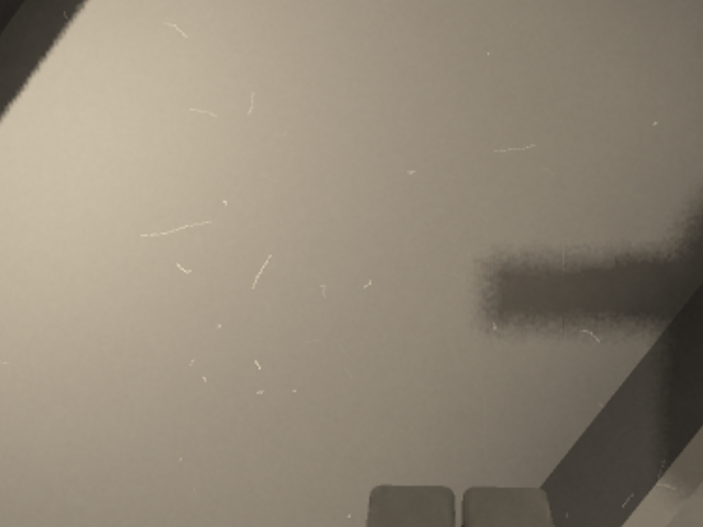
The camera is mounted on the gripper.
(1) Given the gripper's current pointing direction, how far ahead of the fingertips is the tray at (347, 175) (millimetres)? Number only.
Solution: 104
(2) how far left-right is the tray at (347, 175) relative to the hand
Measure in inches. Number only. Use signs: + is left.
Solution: 0.9
